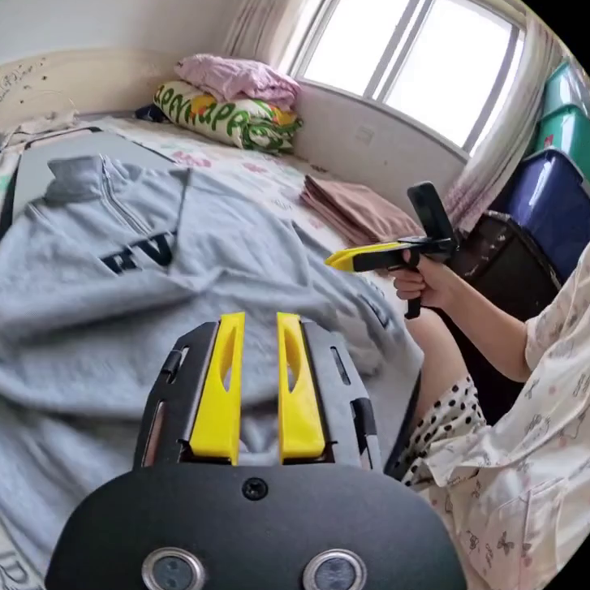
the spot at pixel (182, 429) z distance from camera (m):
0.057
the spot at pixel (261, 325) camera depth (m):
0.257
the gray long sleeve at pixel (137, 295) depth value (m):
0.188
